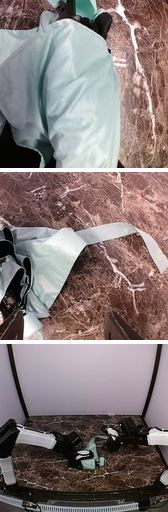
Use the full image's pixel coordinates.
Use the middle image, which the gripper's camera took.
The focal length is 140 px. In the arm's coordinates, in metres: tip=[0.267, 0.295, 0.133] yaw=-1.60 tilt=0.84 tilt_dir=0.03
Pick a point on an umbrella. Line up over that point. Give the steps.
Umbrella: at (38, 259)
Spot straight below the gripper: (69, 310)
Offset right in the image ~ -0.041 m
Offset up in the image ~ 0.072 m
Image right, in the arm's axes = (cos(yaw), sin(yaw)) = (cos(-1.60), sin(-1.60)) = (-0.029, -1.000)
Image up, in the arm's axes = (-sin(yaw), cos(yaw)) = (1.000, -0.029)
Move = offset right * image right + offset up * image up = -0.041 * (-0.029, -1.000) + 0.072 * (1.000, -0.029) = (0.073, 0.039) m
Target = tip + move = (0.267, 0.295) + (0.073, 0.039) = (0.340, 0.334) m
Length of the move = sqrt(0.073**2 + 0.039**2) = 0.083 m
Already lined up (within 0.02 m)? 0.083 >= 0.02, so no
